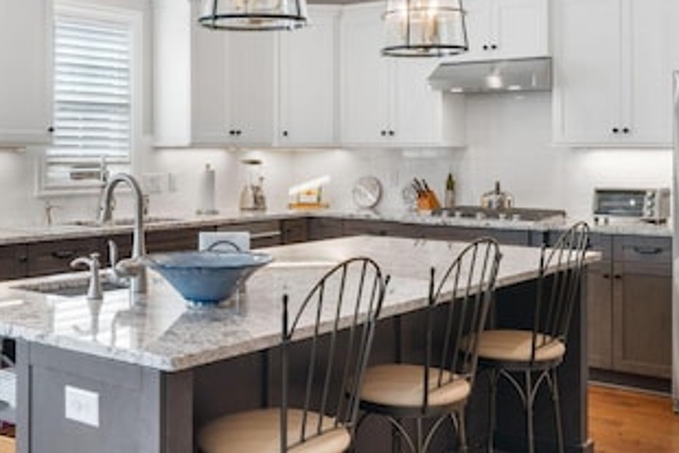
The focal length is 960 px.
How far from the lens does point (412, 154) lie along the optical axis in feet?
22.5

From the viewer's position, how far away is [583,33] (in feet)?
19.1

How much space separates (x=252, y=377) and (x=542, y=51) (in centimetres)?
366

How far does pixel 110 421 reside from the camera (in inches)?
90.1

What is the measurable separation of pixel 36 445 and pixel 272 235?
4.01 m

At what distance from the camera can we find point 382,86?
21.9 ft

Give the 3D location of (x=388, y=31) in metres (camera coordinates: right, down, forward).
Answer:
(0.18, -0.73, 3.58)

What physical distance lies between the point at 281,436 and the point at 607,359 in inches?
139

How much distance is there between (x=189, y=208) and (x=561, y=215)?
246 cm

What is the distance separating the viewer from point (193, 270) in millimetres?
2675

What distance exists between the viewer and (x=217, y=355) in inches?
87.9

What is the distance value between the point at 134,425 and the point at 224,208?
4.66 meters

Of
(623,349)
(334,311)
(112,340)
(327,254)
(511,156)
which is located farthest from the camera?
(511,156)

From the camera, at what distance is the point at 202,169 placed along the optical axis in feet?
21.9

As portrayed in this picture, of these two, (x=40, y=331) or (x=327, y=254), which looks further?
(x=327, y=254)

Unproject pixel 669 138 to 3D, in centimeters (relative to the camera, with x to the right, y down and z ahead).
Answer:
(185, -50, 556)

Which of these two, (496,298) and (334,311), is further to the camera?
(496,298)

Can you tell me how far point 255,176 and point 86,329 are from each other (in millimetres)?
4781

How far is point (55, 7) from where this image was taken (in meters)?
5.59

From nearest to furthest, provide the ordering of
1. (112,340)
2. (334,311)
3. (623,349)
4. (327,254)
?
1. (112,340)
2. (334,311)
3. (327,254)
4. (623,349)

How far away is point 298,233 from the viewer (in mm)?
6692

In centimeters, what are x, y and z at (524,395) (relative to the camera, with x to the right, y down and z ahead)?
(78, 71, 417)

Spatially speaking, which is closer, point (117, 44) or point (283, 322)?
point (283, 322)
